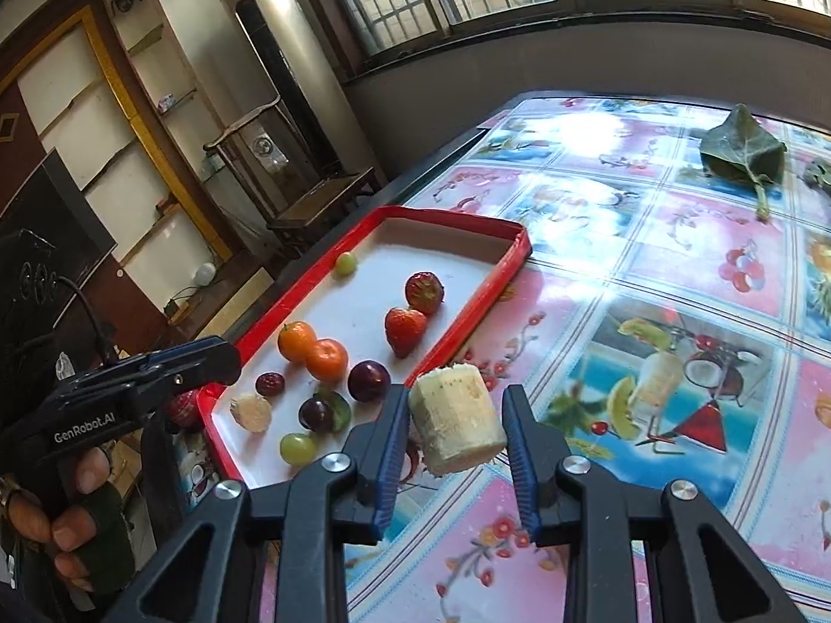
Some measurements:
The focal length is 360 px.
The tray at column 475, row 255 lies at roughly 318 mm from the camera.
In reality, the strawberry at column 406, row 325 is 27 mm wide.
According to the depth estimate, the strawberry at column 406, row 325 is 255 mm from the camera.
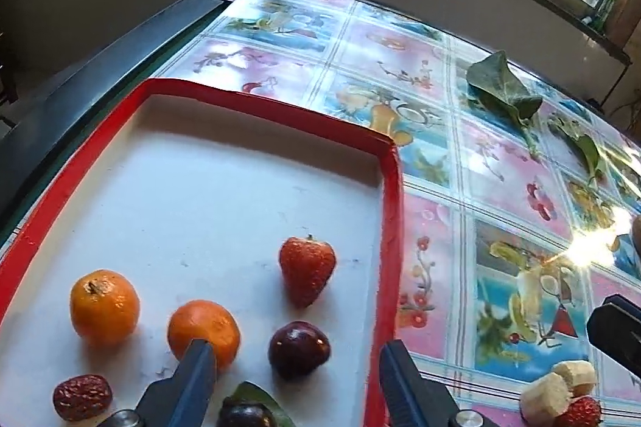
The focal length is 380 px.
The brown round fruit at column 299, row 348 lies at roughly 167 mm from the camera.
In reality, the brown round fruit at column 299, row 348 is 28 mm wide.
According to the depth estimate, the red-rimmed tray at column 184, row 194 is 229 mm from the camera.
